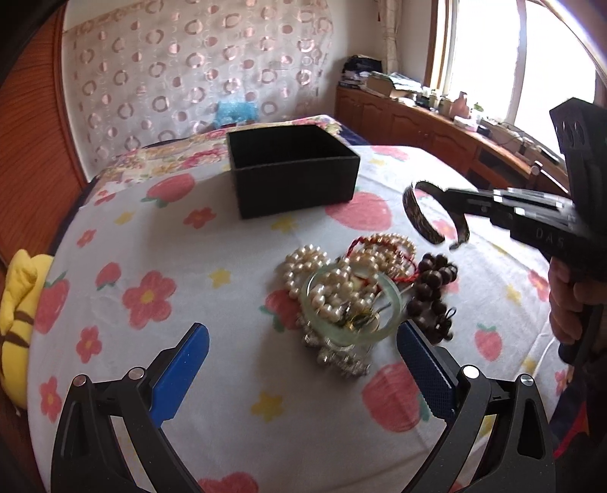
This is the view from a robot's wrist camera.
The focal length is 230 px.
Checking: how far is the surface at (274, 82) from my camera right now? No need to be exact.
160 cm
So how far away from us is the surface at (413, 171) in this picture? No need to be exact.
34 cm
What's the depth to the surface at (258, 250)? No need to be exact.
20 cm
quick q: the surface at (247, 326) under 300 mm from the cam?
yes
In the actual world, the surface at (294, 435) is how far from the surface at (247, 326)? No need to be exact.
8 cm
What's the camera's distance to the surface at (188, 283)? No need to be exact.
17 cm
